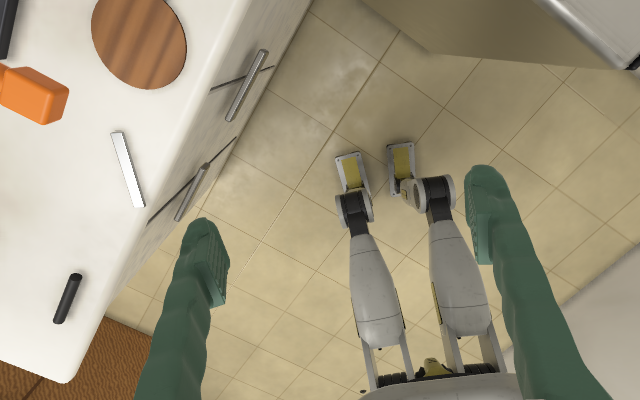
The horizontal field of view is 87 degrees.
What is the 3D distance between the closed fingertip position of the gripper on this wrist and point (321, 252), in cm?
139.9

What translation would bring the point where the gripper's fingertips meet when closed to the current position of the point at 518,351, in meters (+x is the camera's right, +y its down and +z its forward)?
(0.040, 0.028, -0.092)

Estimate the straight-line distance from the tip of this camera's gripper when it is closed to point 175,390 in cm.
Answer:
10.7

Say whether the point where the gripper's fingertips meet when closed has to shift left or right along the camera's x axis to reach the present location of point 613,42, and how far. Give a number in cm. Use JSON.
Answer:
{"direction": "right", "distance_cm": 33.7}

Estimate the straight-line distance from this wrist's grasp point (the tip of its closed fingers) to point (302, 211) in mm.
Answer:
1297

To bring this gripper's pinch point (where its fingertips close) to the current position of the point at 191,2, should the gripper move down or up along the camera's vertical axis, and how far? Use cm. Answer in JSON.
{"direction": "up", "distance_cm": 21.3}

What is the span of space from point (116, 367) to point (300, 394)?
3.260ft

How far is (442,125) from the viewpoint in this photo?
4.249 ft

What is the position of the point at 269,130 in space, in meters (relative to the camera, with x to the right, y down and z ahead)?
(-0.199, -0.273, 1.325)

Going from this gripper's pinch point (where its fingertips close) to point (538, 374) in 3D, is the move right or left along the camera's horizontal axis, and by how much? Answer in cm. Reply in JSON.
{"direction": "right", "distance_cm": 3.6}

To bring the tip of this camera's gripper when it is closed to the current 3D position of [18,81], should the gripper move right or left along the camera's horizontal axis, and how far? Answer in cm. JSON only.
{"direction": "left", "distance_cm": 23.5}

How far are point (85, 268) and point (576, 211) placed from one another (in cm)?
171.0

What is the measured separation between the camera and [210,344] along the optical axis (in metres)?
1.83

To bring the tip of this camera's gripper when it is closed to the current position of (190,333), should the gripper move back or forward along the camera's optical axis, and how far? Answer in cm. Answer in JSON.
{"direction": "back", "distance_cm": 6.4}

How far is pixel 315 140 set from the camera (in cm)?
133.6

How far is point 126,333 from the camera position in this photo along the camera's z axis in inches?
68.71

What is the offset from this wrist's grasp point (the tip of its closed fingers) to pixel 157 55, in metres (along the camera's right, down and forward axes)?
(-0.186, -0.166, 0.189)

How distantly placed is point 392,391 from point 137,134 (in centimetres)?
55.3

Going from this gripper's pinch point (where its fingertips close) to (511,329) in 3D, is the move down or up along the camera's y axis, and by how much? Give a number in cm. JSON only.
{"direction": "down", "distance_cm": 2.8}

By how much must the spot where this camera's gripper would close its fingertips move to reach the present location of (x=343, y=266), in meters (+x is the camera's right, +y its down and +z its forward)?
(0.101, 0.303, 1.409)
